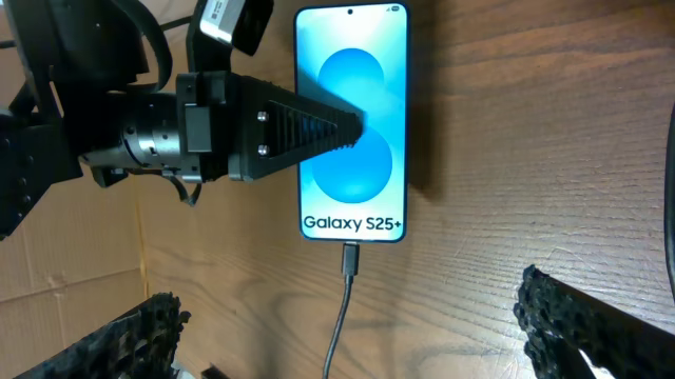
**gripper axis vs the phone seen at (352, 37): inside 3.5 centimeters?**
no

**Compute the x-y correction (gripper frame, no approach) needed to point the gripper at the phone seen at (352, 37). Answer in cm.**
right by 1 centimeter, then up by 7 centimeters

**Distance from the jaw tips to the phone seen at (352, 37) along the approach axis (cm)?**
16 centimeters

